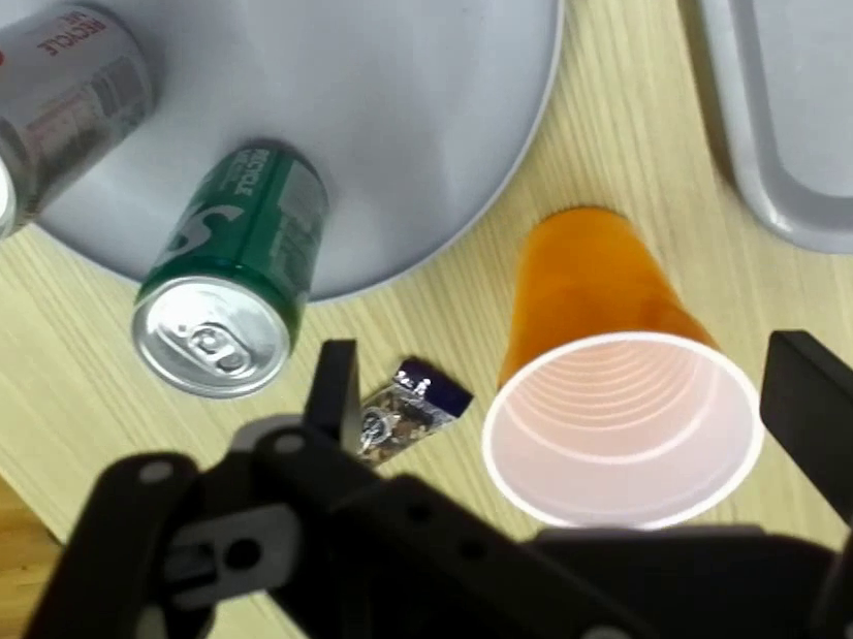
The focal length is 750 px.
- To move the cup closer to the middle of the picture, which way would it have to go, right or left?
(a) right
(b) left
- b
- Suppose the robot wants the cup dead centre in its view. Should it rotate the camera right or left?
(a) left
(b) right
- b
